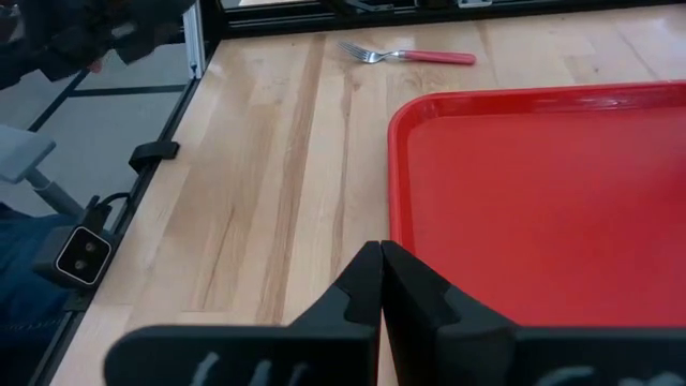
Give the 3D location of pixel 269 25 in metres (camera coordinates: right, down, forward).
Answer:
(-0.124, -0.276, 0.560)

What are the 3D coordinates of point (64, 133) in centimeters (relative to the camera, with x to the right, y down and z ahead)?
(-154.4, -33.9, 188.6)

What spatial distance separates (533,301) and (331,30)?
0.481 metres

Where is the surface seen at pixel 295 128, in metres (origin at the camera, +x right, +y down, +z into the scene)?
(-0.062, -0.082, 0.423)

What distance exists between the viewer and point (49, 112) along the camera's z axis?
203.6 centimetres

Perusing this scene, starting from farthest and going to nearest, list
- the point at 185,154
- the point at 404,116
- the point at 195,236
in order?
the point at 185,154 > the point at 404,116 > the point at 195,236

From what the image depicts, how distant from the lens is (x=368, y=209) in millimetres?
339

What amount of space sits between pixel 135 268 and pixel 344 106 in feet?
0.951

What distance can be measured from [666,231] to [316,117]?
36.0 centimetres

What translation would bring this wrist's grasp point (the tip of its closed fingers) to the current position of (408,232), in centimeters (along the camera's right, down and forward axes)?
(4.6, 1.5, 20.3)

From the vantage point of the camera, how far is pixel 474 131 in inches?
15.08

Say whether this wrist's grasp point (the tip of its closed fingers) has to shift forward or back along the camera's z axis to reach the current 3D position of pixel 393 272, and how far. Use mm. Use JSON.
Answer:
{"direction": "back", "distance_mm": 26}

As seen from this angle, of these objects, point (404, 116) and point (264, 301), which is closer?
point (264, 301)

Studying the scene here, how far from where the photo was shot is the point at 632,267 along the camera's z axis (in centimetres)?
27.5

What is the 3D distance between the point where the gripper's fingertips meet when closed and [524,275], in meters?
0.224

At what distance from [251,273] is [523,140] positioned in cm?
30.8

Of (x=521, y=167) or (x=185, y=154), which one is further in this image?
(x=185, y=154)

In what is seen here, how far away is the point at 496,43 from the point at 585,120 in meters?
0.178

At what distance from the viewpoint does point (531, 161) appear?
0.350m

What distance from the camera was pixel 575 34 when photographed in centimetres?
47.7

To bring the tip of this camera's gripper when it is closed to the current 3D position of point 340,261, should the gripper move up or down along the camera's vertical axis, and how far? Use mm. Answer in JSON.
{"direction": "down", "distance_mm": 40}

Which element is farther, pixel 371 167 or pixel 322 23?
pixel 322 23

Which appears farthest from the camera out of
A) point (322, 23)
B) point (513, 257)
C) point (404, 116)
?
point (322, 23)

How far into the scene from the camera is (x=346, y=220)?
334 mm

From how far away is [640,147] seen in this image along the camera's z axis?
1.134 ft

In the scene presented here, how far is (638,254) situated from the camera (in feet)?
0.922

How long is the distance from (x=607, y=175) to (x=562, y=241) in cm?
9.5
